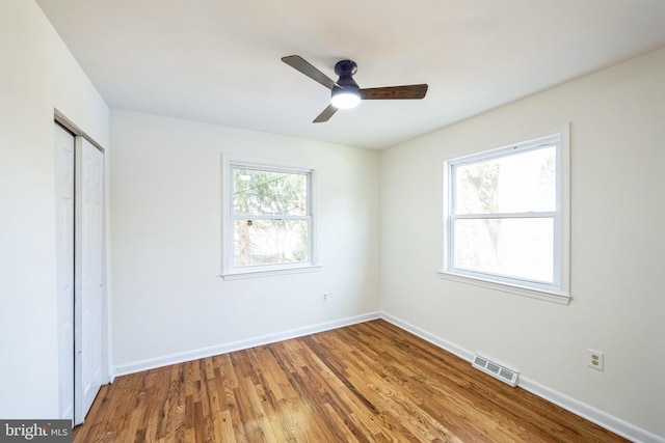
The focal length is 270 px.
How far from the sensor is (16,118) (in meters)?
1.13

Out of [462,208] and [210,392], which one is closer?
[210,392]

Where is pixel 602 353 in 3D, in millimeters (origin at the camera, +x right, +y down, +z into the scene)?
(1894, 927, 1904)

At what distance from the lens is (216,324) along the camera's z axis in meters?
2.93

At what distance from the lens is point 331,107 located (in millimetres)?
1903

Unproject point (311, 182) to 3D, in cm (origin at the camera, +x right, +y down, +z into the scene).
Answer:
(-28, -52, 358)

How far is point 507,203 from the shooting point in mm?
2562

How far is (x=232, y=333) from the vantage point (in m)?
3.00

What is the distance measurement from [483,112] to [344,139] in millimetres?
1560

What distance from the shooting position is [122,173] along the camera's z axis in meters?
2.51

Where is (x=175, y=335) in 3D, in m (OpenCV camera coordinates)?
(-1.58, 1.15, 2.73)

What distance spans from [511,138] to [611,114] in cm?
64

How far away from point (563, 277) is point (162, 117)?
380 centimetres

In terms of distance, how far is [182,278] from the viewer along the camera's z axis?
9.05ft

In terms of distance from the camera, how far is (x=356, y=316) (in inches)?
150

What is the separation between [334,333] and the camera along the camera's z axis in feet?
11.3

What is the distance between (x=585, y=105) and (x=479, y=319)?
1.99 m

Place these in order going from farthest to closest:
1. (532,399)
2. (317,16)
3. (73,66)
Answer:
(532,399) > (73,66) > (317,16)

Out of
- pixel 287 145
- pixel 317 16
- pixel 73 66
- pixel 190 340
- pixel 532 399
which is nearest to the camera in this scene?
pixel 317 16

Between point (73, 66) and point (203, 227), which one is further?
point (203, 227)

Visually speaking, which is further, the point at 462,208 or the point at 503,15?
the point at 462,208

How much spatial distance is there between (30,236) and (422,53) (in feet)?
7.51

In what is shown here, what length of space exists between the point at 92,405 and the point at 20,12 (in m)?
2.55
